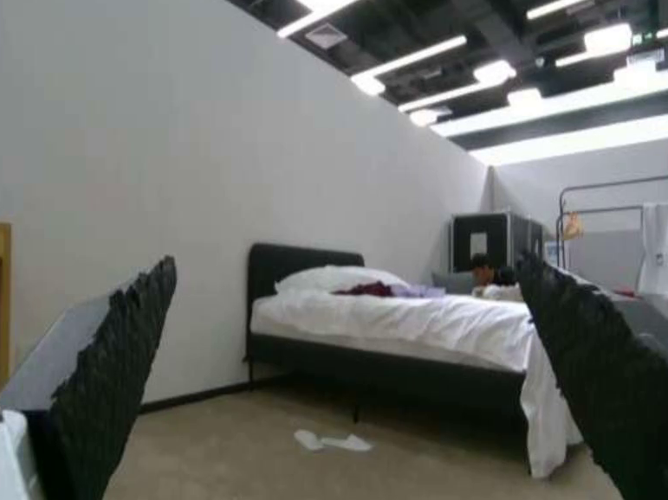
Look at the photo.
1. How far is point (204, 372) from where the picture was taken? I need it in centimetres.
271.4
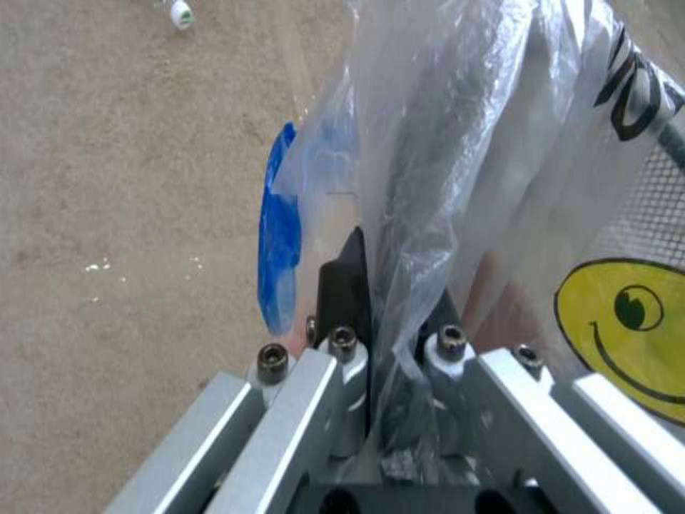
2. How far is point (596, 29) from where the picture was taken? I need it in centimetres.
12.1
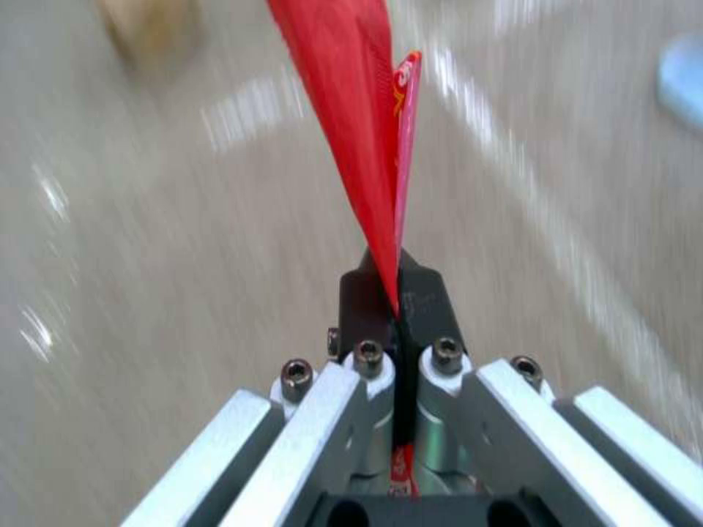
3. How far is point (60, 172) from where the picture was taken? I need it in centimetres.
47.5
